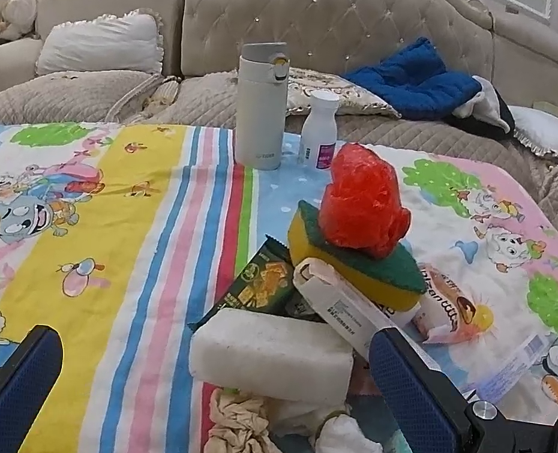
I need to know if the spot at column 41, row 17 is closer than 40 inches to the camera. No
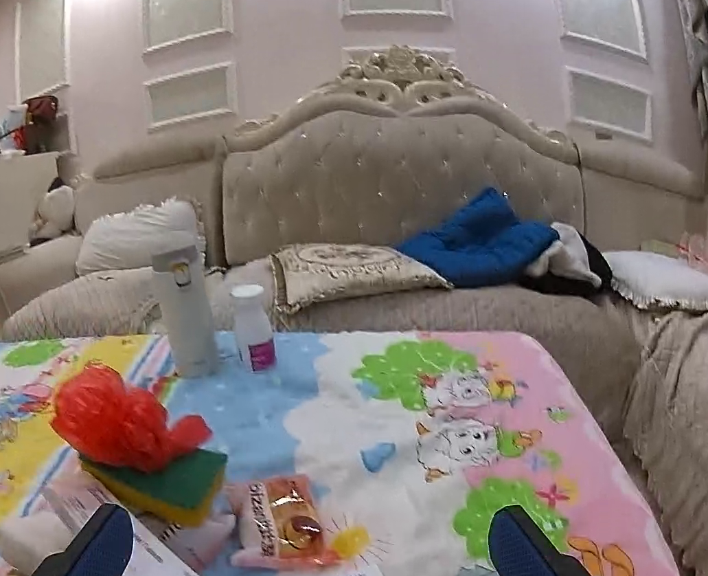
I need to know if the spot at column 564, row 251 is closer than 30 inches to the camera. No
